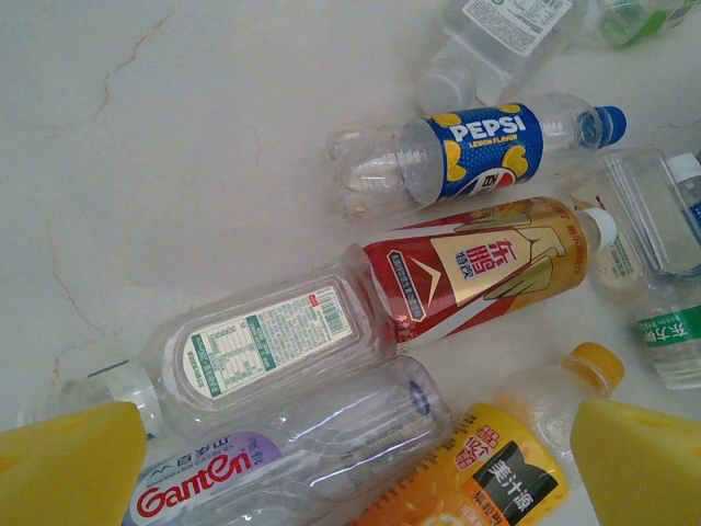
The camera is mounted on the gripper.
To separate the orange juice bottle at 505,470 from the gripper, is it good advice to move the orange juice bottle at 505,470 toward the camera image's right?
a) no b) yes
b
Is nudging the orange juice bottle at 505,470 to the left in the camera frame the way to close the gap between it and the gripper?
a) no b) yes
b
